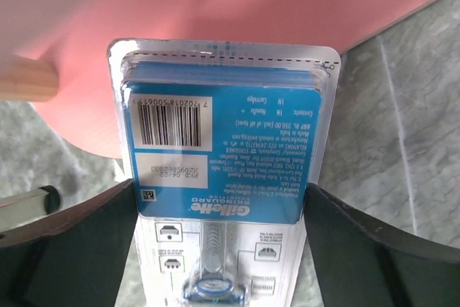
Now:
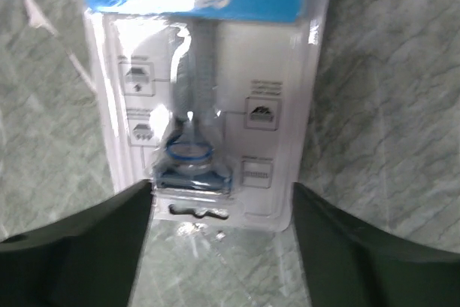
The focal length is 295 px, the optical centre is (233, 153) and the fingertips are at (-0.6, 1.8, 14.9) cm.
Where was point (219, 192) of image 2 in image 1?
out of view
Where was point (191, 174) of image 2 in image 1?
[214, 298]
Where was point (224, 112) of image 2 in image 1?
[238, 251]
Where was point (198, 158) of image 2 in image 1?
[221, 290]
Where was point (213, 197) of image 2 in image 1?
out of view
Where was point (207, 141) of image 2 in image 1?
[228, 279]
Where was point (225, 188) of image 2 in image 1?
[240, 303]
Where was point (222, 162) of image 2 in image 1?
[239, 288]
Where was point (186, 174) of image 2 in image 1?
[210, 299]
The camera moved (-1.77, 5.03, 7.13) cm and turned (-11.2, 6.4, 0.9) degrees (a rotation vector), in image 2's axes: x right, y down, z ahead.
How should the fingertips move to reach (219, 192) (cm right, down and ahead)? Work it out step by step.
Same point in image 1: out of view, so can't triangulate
Depth by eye ~ 16.0 cm
Right of the camera = (x - centre x) * depth / focal length = (219 - 233) * 16.0 / 295 = -0.8 cm
Down from the camera = (y - centre y) * depth / focal length = (192 - 153) * 16.0 / 295 = 2.1 cm
From the fingertips = (right, down, depth) - fingertips = (-0.8, 2.1, 16.0) - (-0.6, 1.8, 14.9) = (-0.2, 0.3, 1.1) cm
If I closed now, would that point be between the fingertips? maybe
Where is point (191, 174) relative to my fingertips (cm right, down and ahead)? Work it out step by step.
Same point in image 1: (214, 298)
Lens distortion: small
Corrected for the turn = (214, 298) rotated by (11.2, -6.4, -0.9) degrees = (185, 234)
Shift in y = 234 - 174 = 60 px
Pixels from centre = 234 - 153 = 81 px
Depth = (focal length * move down - pixels from centre * move ahead) / shift = (295 * 5.03 - 81 * 7.13) / 60 = (1483.85 - 577.53) / 60 = 906.32 / 60 = 15.1 cm
Right of the camera = (x - centre x) * depth / focal length = (191 - 233) * 15.1 / 295 = -2.1 cm
Down from the camera = (y - centre y) * depth / focal length = (174 - 153) * 15.1 / 295 = 1.1 cm
From the fingertips = (right, down, depth) - fingertips = (-2.1, 1.1, 15.1) - (-0.6, 1.8, 14.9) = (-1.5, -0.7, 0.2) cm
If I closed now, would that point be between the fingertips? maybe
